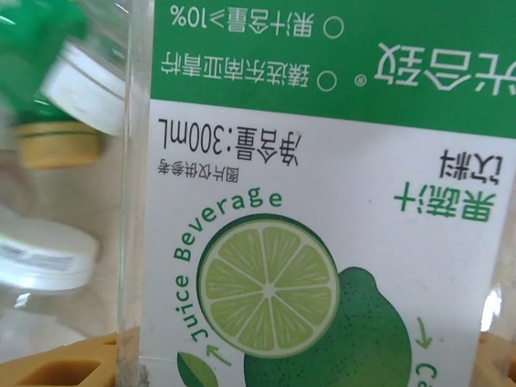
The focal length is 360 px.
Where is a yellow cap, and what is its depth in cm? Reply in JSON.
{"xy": [59, 144], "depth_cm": 15.0}
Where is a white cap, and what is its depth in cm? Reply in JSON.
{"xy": [47, 252], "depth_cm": 13.9}
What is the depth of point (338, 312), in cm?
5.3
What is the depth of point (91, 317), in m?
0.178
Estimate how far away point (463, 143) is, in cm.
4.7
